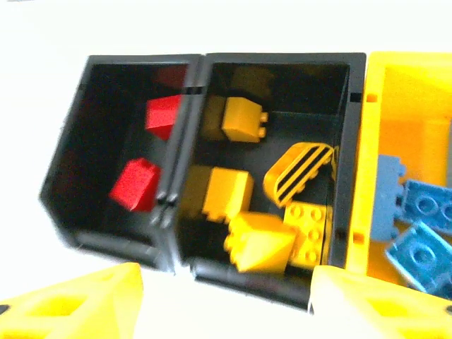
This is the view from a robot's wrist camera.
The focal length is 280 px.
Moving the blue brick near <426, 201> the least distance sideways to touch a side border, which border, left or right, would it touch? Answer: Right
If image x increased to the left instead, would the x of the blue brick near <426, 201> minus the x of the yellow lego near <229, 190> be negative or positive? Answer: Negative
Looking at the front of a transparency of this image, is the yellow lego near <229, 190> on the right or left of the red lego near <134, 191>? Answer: Right
